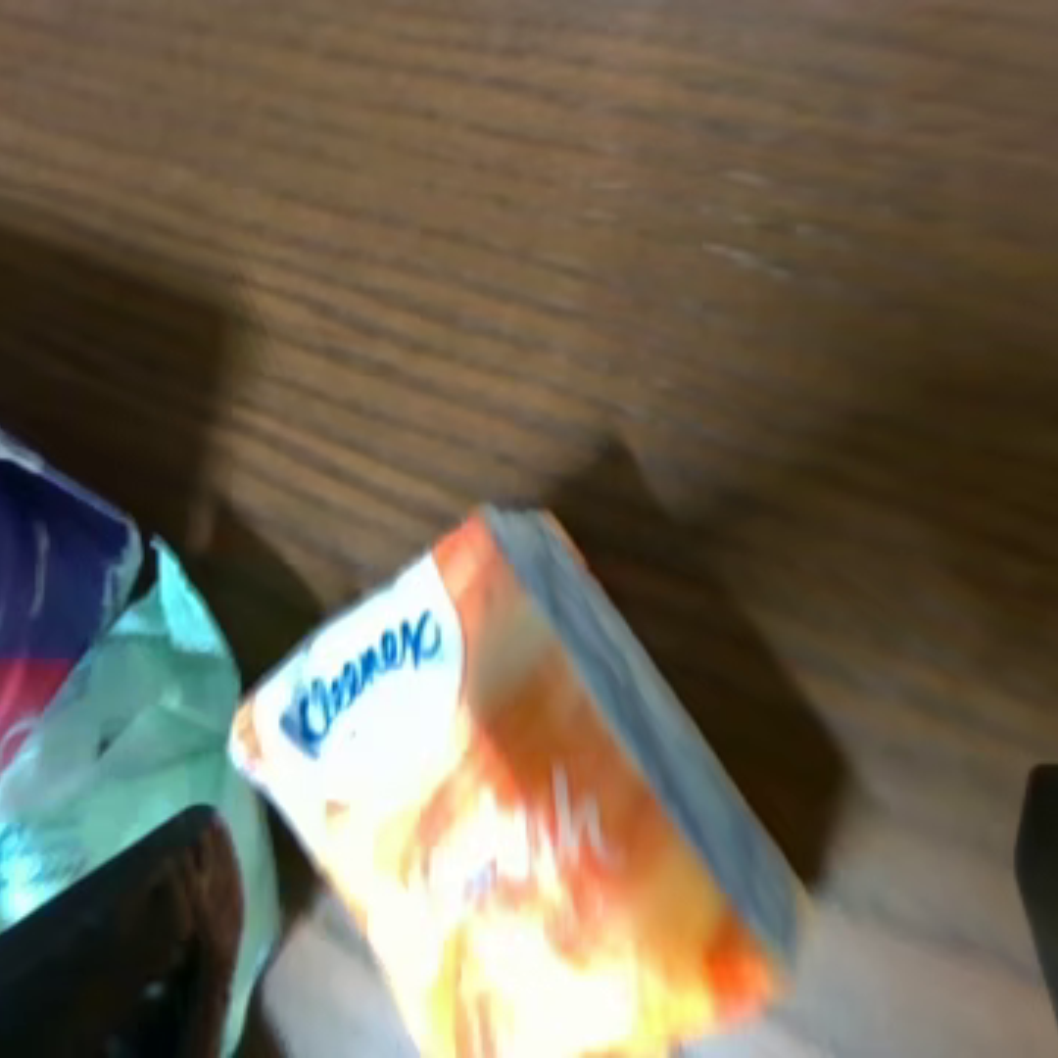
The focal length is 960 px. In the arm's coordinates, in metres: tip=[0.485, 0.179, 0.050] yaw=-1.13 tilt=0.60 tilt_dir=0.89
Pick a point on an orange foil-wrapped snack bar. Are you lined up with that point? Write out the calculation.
Orange foil-wrapped snack bar: pixel (468, 745)
Where the gripper would land if lowered straight down: (659, 821)
Offset right in the image ≈ -0.026 m
Offset up in the image ≈ 0.009 m
Image right, in the arm's axes = (cos(yaw), sin(yaw)) = (cos(-1.13), sin(-1.13)) = (0.427, -0.904)
Image up, in the arm's axes = (-sin(yaw), cos(yaw)) = (0.904, 0.427)
Move = offset right * image right + offset up * image up = -0.026 * (0.427, -0.904) + 0.009 * (0.904, 0.427) = (-0.003, 0.027) m
Goal = tip + move = (0.485, 0.179) + (-0.003, 0.027) = (0.482, 0.206) m
Length of the move = sqrt((-0.003)^2 + 0.027^2) = 0.027 m
Lined up (within 0.02 m)? 0.027 >= 0.02, so no
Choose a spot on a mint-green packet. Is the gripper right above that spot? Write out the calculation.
Mint-green packet: pixel (121, 759)
Where the gripper would land if lowered straight down: (659, 821)
Offset right in the image ≈ -0.076 m
Offset up in the image ≈ 0.005 m
Image right, in the arm's axes = (cos(yaw), sin(yaw)) = (cos(-1.13), sin(-1.13)) = (0.427, -0.904)
Image up, in the arm's axes = (-sin(yaw), cos(yaw)) = (0.904, 0.427)
Move = offset right * image right + offset up * image up = -0.076 * (0.427, -0.904) + 0.005 * (0.904, 0.427) = (-0.028, 0.071) m
Goal = tip + move = (0.485, 0.179) + (-0.028, 0.071) = (0.457, 0.250) m
Length of the move = sqrt((-0.028)^2 + 0.071^2) = 0.076 m
Lined up (within 0.02 m)? 0.076 >= 0.02, so no
